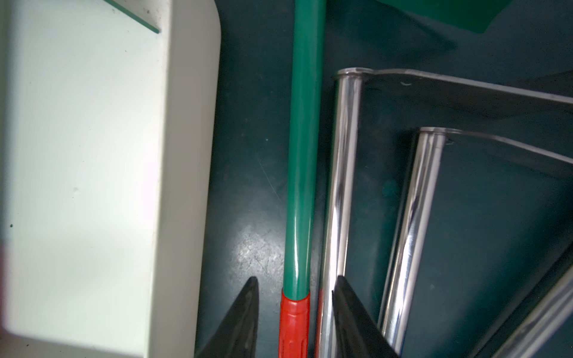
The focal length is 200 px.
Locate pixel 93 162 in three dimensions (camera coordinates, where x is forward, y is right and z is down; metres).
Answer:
(0.176, -0.174, -0.010)

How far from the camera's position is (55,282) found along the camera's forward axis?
0.190 m

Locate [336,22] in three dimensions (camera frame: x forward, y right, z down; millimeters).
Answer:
(159, 35, -113)

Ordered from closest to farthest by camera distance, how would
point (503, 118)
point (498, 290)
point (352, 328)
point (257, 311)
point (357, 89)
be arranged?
1. point (352, 328)
2. point (257, 311)
3. point (357, 89)
4. point (503, 118)
5. point (498, 290)

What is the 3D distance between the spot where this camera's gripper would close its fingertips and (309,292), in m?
0.086

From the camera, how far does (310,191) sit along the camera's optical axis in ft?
0.504

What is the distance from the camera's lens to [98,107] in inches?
6.70

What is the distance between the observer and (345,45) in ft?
0.529

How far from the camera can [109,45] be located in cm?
16.4

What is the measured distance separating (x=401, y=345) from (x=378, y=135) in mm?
166

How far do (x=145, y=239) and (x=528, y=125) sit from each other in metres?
0.342

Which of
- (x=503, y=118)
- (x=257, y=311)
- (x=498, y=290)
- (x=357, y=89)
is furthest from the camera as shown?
(x=498, y=290)

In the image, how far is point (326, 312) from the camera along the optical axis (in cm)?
16.5

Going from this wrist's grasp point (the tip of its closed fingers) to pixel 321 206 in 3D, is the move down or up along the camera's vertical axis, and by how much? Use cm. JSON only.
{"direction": "up", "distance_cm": 2.5}

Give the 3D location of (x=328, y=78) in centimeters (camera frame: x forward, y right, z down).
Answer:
(16.4, 3.0, -7.3)

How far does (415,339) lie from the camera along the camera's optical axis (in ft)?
0.617

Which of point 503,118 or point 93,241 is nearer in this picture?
point 503,118

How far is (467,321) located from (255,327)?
21.0cm

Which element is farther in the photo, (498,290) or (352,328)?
(498,290)

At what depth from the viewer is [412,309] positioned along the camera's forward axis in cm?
18.5

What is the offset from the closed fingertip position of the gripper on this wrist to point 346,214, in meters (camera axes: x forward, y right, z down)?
(0.055, 0.040, -0.023)

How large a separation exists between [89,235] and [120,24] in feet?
0.570

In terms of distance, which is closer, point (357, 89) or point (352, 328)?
point (352, 328)

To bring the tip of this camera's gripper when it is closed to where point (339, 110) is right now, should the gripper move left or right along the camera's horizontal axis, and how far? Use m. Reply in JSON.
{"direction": "right", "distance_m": 0.033}

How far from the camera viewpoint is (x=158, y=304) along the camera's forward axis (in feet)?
0.368

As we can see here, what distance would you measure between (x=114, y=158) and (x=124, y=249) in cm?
7.8

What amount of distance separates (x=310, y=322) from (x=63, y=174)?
0.255m
